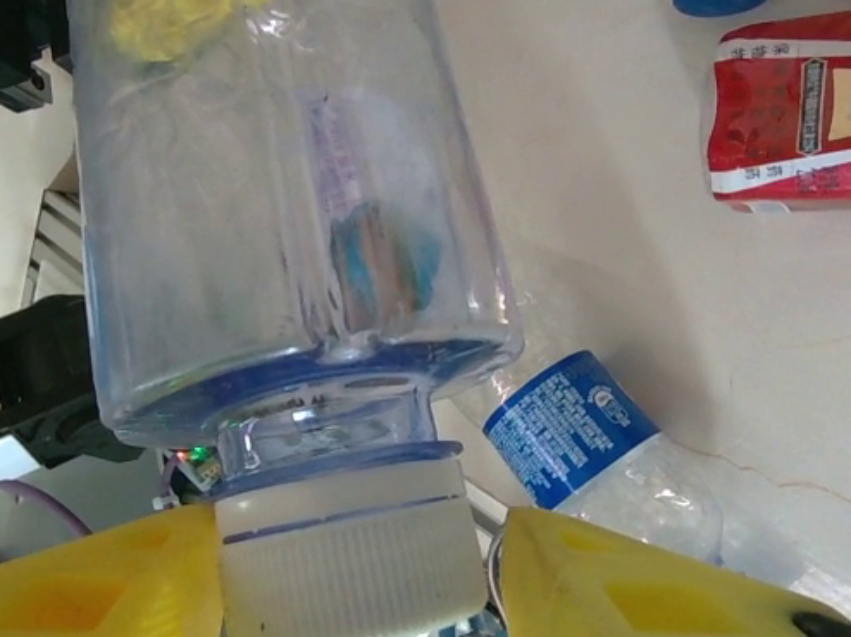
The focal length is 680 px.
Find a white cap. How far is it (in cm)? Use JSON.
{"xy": [383, 563], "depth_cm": 7.7}
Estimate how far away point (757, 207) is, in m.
0.257
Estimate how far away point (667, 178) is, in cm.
27.9
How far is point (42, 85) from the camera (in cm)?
17.8
